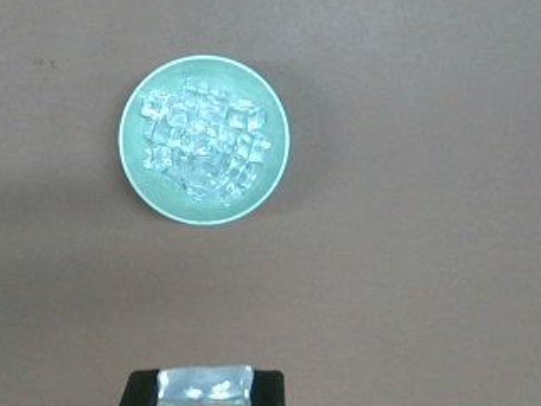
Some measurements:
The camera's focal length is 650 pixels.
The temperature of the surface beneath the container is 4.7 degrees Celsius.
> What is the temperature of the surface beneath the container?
The temperature of the surface beneath the container is 4.7 degrees Celsius.
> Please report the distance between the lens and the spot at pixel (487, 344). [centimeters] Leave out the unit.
61.5
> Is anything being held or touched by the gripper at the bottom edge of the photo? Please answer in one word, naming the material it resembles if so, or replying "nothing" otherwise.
Ice
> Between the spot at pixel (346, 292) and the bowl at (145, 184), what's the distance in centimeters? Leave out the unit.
20.6
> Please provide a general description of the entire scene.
A round, pale green bowl filled with clear, ice-like cubes rests on a plain brownish-grey surface. At the bottom edge of the photo, the dark jaws of a gripper can be seen with a shiny, translucent item between them.
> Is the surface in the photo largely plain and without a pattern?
Yes, the surface is largely plain and without a pattern.
